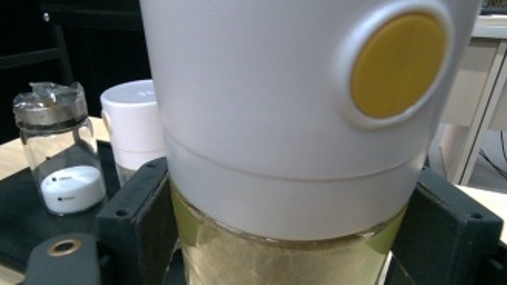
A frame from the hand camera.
length (the jar near 53,122)	120 mm
the jar near 53,122 z distance from camera	275 mm
